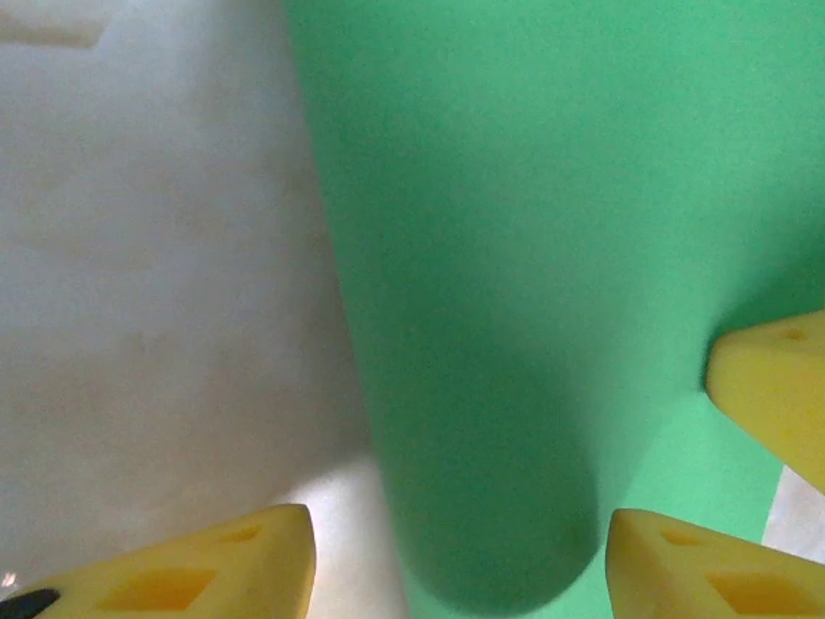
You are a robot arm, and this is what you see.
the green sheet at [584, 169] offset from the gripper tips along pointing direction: 2.0 centimetres
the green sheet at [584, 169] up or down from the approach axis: up
